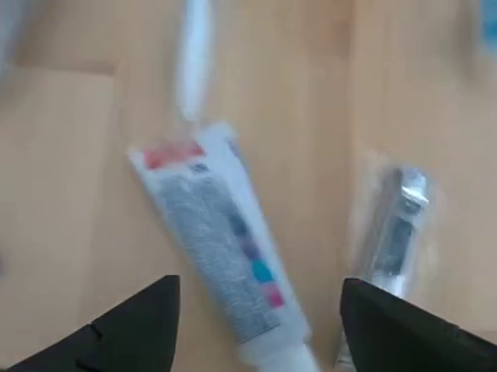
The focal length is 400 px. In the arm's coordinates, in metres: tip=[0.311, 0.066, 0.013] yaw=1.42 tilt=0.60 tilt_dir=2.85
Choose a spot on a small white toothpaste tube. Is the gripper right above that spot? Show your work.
Small white toothpaste tube: pixel (223, 276)
Where the gripper would land: (260, 294)
Error right in the image: about -0.012 m
Error up in the image: about 0.005 m
Image right, in the arm's axes = (cos(yaw), sin(yaw)) = (cos(1.42), sin(1.42)) = (0.150, 0.989)
Image up, in the arm's axes = (-sin(yaw), cos(yaw)) = (-0.989, 0.150)
Move = error right * image right + error up * image up = -0.012 * (0.150, 0.989) + 0.005 * (-0.989, 0.150) = (-0.007, -0.011) m
Target = tip + move = (0.311, 0.066) + (-0.007, -0.011) = (0.304, 0.055) m
Length of the move = sqrt((-0.007)^2 + (-0.011)^2) = 0.013 m
Lined up (within 0.02 m)? 0.013 < 0.02, so yes
